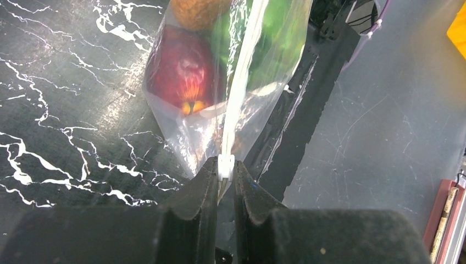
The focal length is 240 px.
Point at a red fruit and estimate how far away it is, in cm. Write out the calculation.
Position in the image: (180, 78)
Edges: (170, 103), (202, 38)
Span in the image = √((202 − 170)² + (103 − 38)²) = 72 px
Physical span ≈ 6.1 cm
Depth = focal length × physical span / span in the image = 240 × 6.1 / 72 = 20.3 cm
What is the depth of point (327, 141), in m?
0.423
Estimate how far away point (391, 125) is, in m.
0.475
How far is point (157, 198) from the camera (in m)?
0.330
